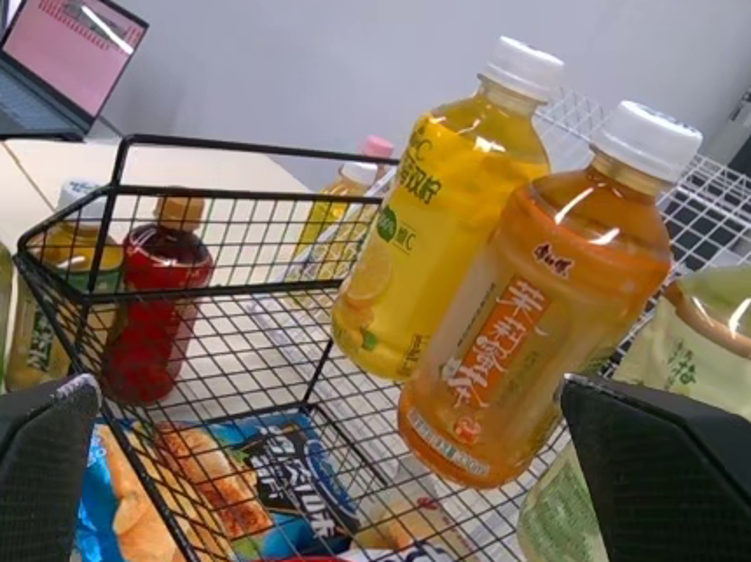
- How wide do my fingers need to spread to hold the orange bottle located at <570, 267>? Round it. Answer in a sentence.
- To grasp the orange bottle located at <570, 267>, the gripper must open about 6 centimetres.
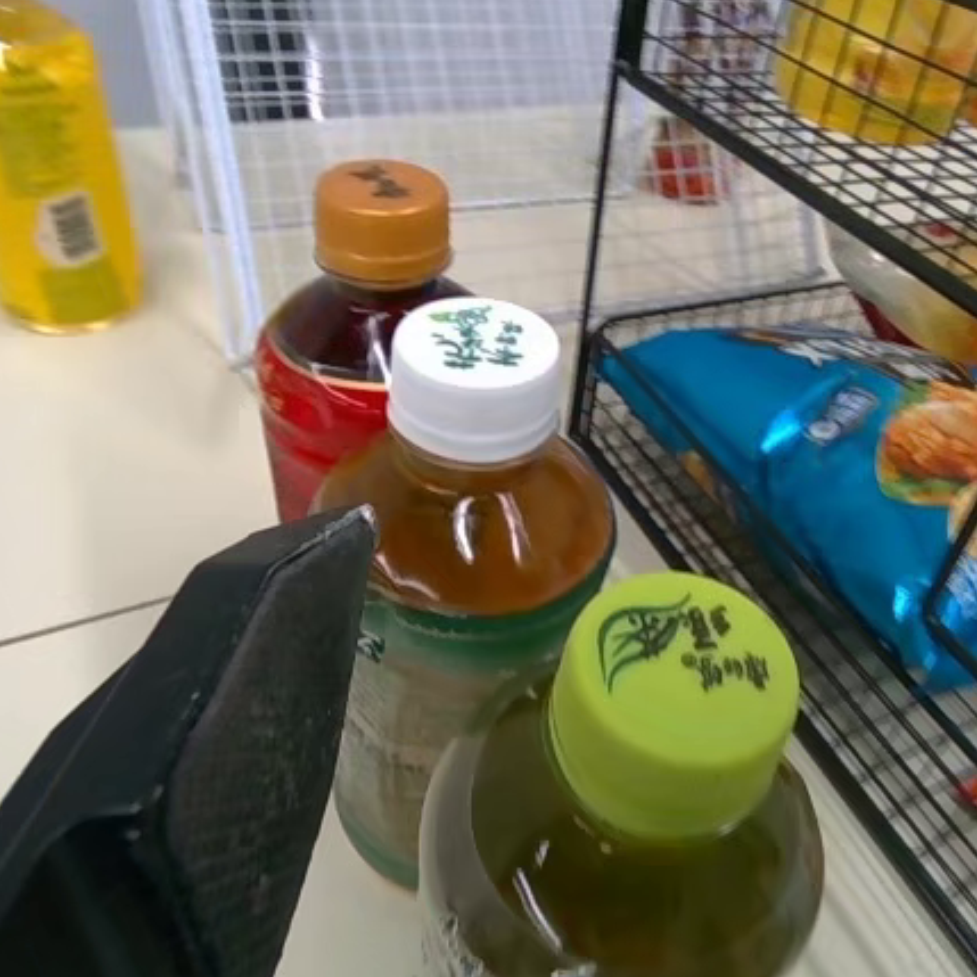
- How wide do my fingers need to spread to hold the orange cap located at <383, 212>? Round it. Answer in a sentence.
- To grasp the orange cap located at <383, 212>, the gripper must open about 3 centimetres.
